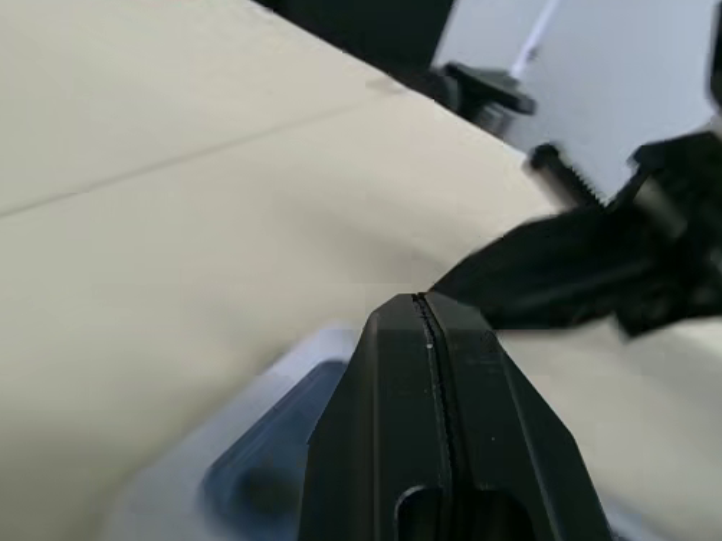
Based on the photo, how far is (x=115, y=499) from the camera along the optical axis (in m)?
0.14

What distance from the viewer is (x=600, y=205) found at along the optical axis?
0.579 ft

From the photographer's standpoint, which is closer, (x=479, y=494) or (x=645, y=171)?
(x=479, y=494)

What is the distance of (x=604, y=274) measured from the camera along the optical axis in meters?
0.16

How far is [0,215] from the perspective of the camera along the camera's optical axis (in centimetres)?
20.8

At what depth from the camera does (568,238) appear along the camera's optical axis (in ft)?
0.54

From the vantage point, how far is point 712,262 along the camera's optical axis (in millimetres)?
150

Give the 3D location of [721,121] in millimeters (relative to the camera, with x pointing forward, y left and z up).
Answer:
(158, -102, 42)

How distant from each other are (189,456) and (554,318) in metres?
0.10

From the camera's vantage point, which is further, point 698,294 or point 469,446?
point 698,294

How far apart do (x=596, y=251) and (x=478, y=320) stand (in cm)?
9.6

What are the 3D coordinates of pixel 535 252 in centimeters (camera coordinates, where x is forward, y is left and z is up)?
(15.9, -4.9, 0.5)

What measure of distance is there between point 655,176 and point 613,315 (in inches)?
1.65

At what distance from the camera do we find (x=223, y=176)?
29.1 centimetres

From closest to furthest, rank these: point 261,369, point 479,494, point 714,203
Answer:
point 479,494
point 714,203
point 261,369

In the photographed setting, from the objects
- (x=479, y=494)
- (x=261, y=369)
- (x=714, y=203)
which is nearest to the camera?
(x=479, y=494)

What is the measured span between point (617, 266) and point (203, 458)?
126mm

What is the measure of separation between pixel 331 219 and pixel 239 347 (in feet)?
0.37

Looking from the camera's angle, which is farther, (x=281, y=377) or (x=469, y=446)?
(x=281, y=377)

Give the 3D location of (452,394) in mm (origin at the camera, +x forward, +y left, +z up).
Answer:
(67, -11, -15)

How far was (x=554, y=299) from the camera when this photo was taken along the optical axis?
5.95 inches

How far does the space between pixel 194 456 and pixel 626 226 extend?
0.457ft

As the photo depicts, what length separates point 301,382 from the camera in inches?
7.49
